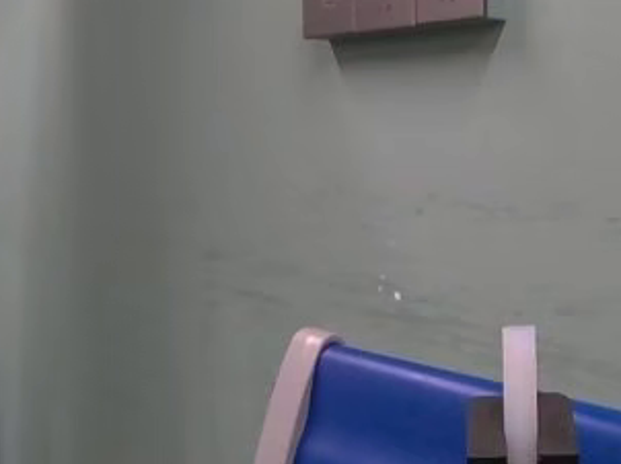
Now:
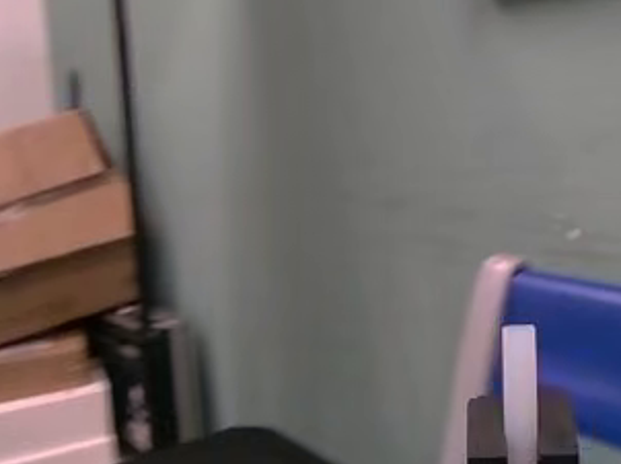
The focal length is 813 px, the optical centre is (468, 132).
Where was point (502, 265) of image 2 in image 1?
[313, 339]
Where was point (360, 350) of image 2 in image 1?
[166, 408]
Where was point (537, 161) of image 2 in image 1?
[365, 220]
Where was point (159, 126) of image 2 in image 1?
out of view
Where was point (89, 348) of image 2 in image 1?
out of view
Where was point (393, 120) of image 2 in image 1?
[220, 167]
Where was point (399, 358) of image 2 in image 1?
[208, 418]
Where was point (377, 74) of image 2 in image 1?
[207, 119]
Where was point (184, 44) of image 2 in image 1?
out of view
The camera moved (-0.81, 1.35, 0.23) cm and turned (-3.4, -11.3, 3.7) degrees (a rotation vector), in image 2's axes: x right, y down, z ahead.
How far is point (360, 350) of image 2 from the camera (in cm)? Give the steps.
In image 1: (166, 408)
Lens distortion: small
Without the rotation = (166, 408) rotated by (3.4, 11.3, -3.7) degrees = (357, 356)
Parallax in y = 356 - 350 = 6 px, too small to triangulate
Estimated depth ~ 126.4 cm
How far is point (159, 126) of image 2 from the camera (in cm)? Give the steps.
In image 1: out of view, so can't triangulate
Estimated depth ~ 183.8 cm
